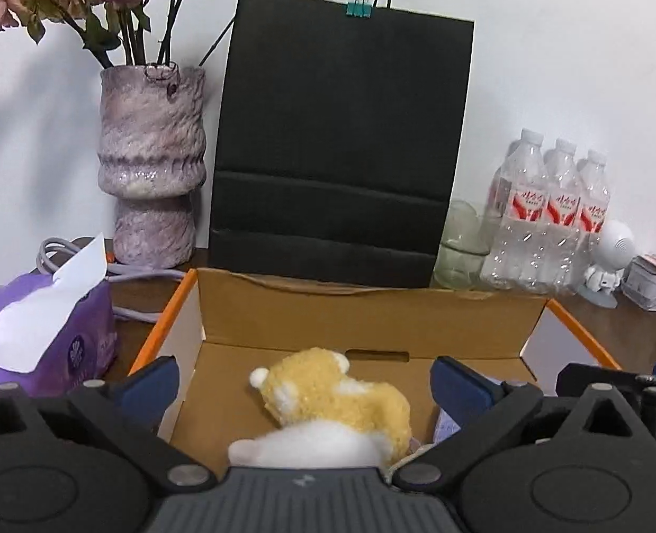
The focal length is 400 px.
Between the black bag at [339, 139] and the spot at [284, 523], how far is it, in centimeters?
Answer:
It's about 39 cm.
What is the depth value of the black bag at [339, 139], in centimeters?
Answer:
Estimated at 39 cm.
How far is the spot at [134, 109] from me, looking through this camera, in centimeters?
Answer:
I'd say 36 cm.
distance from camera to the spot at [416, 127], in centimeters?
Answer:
Around 39 cm.
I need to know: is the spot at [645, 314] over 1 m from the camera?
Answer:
no
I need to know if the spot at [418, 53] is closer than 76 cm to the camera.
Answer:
yes
